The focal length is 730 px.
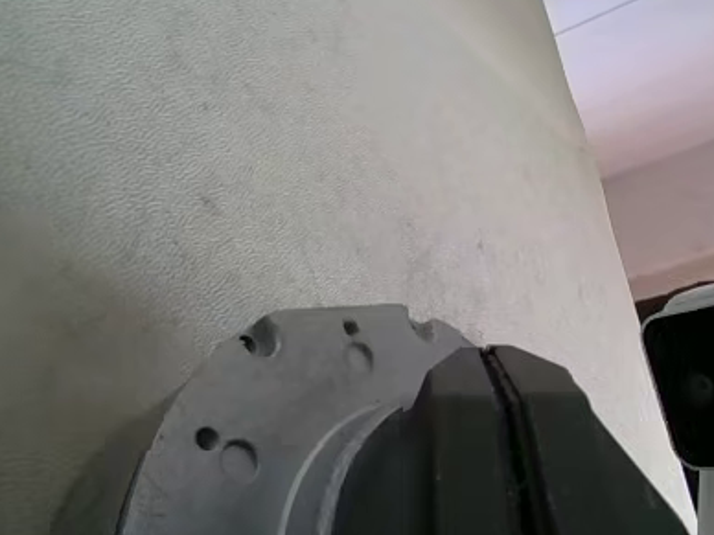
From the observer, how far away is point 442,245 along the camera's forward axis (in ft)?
0.816

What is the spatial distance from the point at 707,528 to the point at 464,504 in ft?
0.453

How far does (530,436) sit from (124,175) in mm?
88

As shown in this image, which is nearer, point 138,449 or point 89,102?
point 138,449

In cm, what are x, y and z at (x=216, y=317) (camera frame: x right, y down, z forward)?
(-2.5, 0.9, 13.7)

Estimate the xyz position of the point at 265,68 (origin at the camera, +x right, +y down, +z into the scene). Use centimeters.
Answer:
(-2.2, -4.9, 18.3)

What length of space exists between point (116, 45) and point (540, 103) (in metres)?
0.358

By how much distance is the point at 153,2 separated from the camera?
152mm

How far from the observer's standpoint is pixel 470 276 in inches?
10.33

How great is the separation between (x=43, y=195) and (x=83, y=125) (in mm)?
17

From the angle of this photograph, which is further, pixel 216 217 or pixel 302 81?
pixel 302 81

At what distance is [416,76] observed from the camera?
27.7 cm

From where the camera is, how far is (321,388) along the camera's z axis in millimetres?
102

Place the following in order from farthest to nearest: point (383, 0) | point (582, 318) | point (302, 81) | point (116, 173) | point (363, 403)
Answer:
1. point (582, 318)
2. point (383, 0)
3. point (302, 81)
4. point (116, 173)
5. point (363, 403)

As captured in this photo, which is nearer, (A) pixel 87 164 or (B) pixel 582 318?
(A) pixel 87 164

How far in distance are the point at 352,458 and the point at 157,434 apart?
0.083 feet

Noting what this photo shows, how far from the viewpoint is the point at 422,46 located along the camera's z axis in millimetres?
293

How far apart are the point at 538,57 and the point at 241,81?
1.197 feet

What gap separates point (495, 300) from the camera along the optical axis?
0.278 metres

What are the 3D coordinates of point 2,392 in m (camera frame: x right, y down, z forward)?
(-0.046, 0.017, 0.098)

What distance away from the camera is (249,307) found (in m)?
0.147

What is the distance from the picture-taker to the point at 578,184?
48.2 cm

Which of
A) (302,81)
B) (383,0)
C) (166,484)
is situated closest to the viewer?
(166,484)
